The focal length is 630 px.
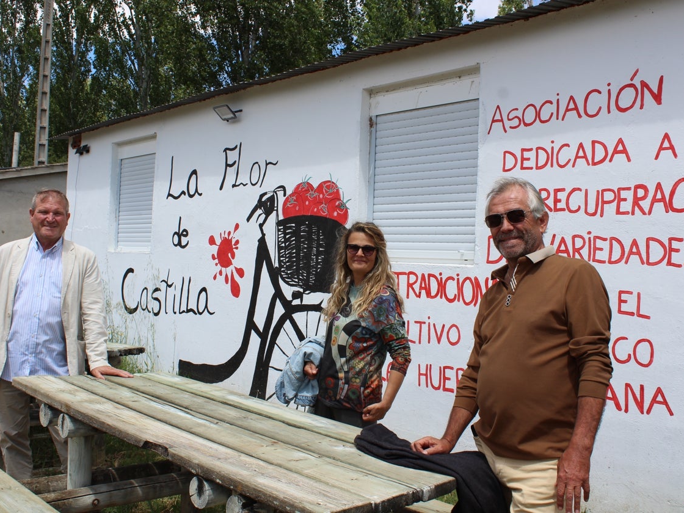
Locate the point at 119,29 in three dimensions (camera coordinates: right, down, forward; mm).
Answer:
(-7351, -7510, 20616)

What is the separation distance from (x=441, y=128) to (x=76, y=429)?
3388mm

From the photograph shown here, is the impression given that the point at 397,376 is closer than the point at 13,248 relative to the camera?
Yes

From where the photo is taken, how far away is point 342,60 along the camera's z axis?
5.40m

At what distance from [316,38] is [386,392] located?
18280 millimetres

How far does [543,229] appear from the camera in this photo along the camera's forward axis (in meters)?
2.15

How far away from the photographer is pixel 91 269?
3.73 metres

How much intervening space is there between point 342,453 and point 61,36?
2246 cm

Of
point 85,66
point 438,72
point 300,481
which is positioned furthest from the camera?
point 85,66

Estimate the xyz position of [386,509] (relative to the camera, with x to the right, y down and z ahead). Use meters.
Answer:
(0.12, 0.68, 1.68)

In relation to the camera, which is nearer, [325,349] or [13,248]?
[325,349]

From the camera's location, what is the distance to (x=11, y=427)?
3653 mm

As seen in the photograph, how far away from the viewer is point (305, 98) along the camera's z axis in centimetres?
596

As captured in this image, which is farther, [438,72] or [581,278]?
[438,72]

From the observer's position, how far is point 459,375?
4.48 meters

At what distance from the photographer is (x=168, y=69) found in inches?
757

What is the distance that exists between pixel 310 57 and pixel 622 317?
663 inches

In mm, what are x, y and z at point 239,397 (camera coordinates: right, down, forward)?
(-528, 722, 3208)

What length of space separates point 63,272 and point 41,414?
0.85 metres

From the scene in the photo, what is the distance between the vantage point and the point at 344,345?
9.48 ft

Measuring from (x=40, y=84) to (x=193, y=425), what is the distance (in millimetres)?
15343

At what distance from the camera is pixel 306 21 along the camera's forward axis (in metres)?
18.8

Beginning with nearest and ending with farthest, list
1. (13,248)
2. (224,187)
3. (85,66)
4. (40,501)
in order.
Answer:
(40,501)
(13,248)
(224,187)
(85,66)
